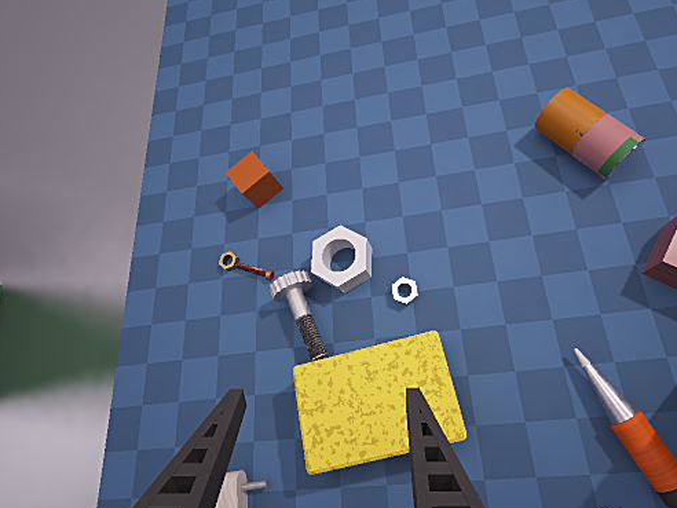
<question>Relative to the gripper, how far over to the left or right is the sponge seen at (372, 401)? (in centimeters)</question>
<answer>right: 1.4 cm</answer>
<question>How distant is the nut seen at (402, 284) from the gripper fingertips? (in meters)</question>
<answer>about 0.159 m</answer>
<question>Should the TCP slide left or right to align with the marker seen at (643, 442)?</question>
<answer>right</answer>
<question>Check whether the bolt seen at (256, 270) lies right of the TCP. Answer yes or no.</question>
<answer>no</answer>
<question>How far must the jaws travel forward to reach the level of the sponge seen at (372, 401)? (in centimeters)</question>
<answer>about 7.1 cm</answer>
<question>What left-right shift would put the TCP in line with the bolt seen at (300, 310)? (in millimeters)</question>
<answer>left: 34 mm</answer>
